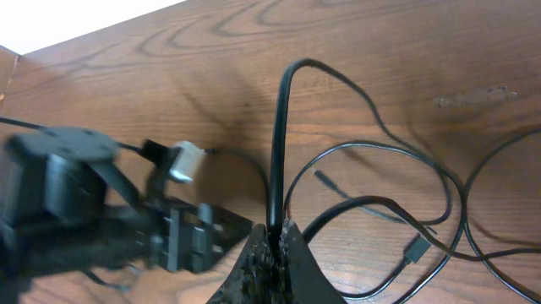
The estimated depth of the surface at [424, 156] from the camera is 325 millimeters.
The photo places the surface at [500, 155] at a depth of 296 millimeters.
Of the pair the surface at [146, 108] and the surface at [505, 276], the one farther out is the surface at [146, 108].
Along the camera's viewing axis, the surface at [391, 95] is 363 millimeters out.
